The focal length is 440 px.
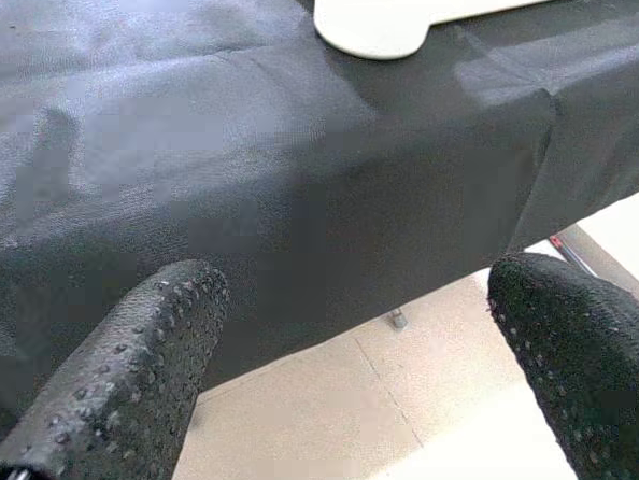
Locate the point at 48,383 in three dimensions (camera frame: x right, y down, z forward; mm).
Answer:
(-38, 20, 62)

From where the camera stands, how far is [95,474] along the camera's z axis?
5.4cm

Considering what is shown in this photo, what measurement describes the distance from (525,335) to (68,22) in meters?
0.260

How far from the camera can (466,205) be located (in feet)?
0.793

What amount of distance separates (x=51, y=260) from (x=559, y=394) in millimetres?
157

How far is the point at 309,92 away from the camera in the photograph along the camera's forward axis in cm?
20.8

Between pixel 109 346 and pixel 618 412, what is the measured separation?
7.5 centimetres

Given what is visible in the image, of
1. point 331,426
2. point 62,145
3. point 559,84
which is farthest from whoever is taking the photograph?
point 331,426

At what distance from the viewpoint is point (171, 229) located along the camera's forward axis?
16.7 cm

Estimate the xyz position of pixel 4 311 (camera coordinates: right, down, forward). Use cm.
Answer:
(-10.9, 2.5, 15.3)

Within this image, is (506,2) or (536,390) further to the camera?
(506,2)

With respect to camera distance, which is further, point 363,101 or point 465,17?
point 465,17

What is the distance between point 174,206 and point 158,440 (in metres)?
0.113

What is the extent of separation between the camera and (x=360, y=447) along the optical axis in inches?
29.67

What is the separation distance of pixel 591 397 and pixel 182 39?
23.6 cm

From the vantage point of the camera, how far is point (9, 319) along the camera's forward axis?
0.507 ft

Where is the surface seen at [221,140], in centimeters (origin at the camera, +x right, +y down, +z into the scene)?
(-4.2, -4.2, 18.4)

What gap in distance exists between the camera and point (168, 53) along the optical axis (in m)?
0.218

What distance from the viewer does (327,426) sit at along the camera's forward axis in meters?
0.767

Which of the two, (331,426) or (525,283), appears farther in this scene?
(331,426)

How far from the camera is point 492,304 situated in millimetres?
100

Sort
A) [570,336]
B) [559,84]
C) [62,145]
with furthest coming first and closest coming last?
1. [559,84]
2. [62,145]
3. [570,336]

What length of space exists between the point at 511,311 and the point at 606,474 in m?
0.033
